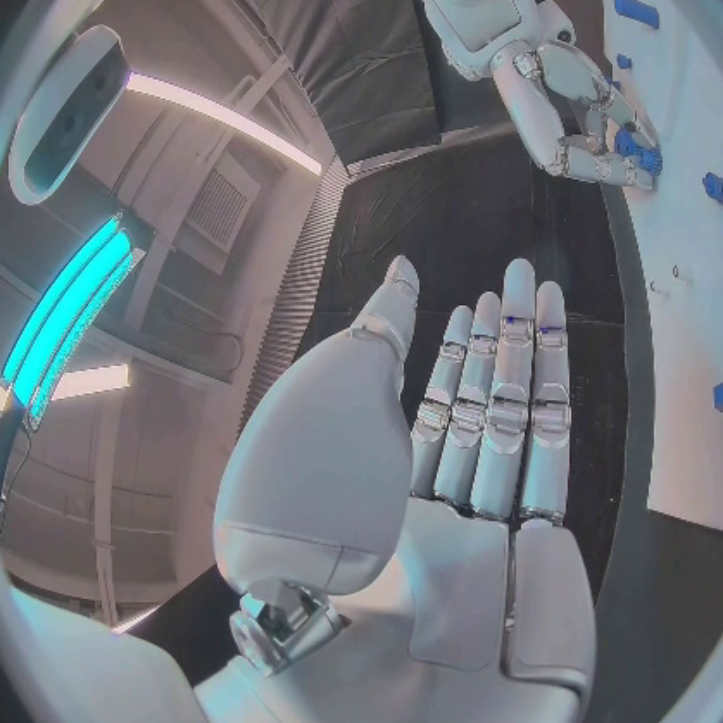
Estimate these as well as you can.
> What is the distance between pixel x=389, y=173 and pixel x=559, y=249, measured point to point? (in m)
Roughly 1.01 m
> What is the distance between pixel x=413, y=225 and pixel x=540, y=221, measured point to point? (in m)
Roughly 0.55 m
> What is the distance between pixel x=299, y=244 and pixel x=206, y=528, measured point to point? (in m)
Roughly 2.09 m
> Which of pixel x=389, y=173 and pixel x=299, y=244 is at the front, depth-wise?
Pixel x=389, y=173
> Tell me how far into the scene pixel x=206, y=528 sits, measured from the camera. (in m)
Roughly 1.61 m
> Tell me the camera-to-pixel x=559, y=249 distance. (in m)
Roughly 0.55 m
